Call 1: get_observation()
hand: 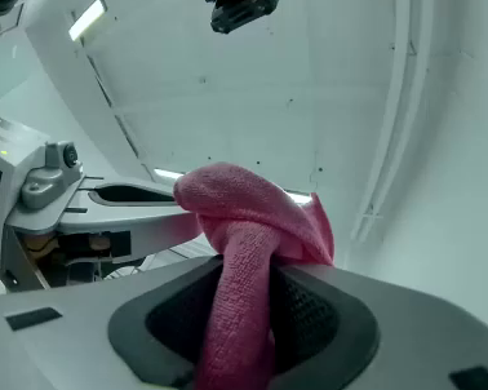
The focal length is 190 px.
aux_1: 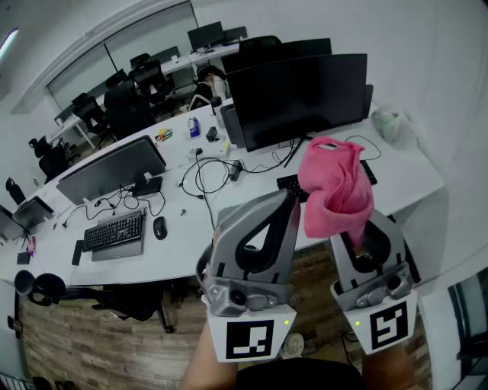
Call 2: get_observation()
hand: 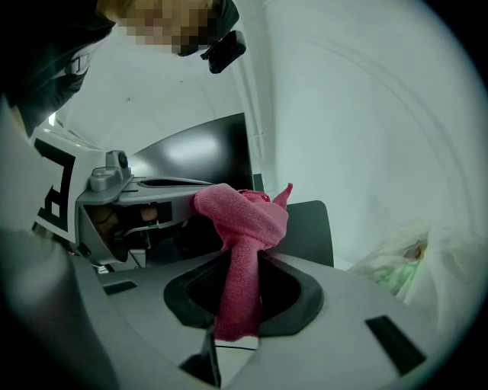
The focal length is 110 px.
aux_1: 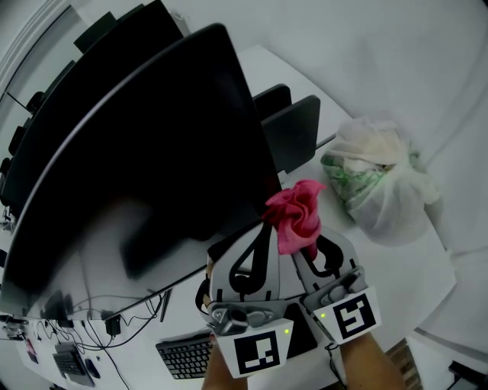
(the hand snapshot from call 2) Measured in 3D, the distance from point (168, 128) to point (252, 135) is 7 feet.
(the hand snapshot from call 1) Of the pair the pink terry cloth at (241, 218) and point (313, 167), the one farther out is point (313, 167).
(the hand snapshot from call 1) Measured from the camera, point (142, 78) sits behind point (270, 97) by 2 feet.
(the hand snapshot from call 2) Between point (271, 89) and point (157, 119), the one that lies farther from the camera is point (157, 119).
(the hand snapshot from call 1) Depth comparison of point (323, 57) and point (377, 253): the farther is point (377, 253).
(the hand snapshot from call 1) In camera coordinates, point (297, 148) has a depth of 9 feet.
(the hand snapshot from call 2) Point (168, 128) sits 8 feet from the camera.
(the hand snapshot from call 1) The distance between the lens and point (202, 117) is 10 feet.
